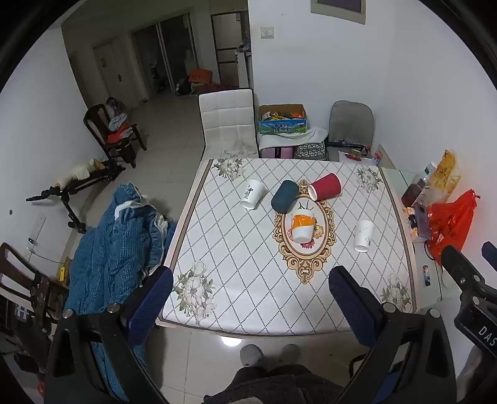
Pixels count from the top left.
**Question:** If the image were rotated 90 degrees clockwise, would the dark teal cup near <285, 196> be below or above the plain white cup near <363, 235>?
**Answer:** above

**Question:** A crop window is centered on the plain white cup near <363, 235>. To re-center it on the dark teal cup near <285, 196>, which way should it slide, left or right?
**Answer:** left

